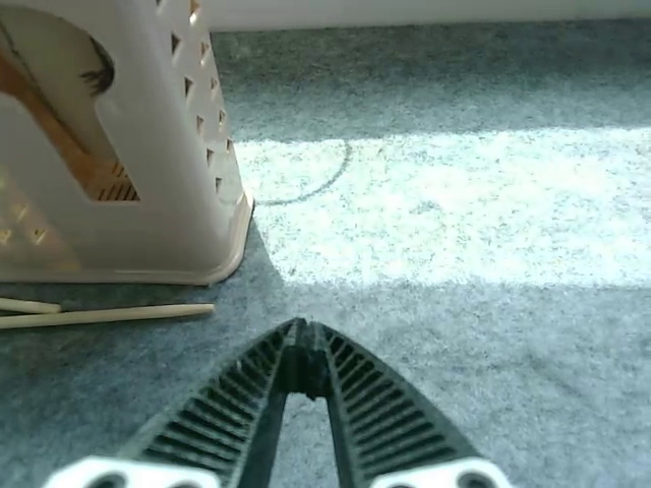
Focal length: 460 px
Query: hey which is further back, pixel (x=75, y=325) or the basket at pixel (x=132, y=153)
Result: pixel (x=75, y=325)
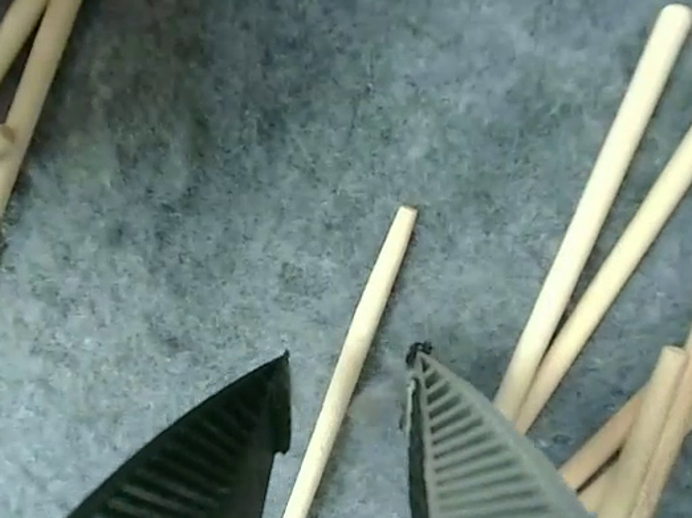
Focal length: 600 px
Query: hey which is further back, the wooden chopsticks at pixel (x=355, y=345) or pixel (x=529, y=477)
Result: wooden chopsticks at pixel (x=355, y=345)
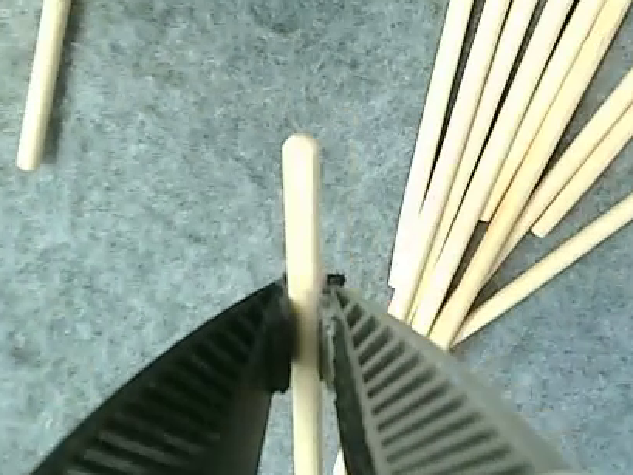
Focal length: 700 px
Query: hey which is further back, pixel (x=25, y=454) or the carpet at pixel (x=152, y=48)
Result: pixel (x=25, y=454)
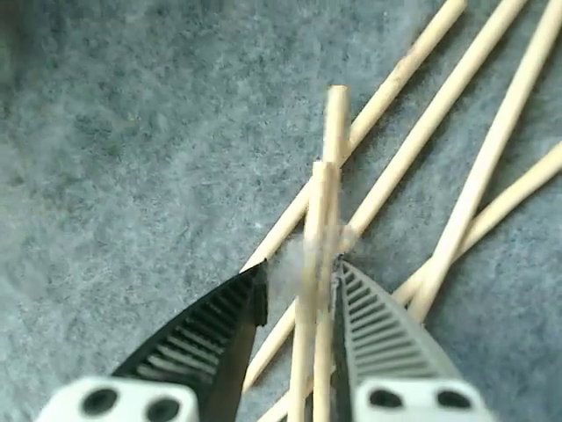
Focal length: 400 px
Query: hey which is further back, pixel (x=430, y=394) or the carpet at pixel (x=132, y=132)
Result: carpet at pixel (x=132, y=132)
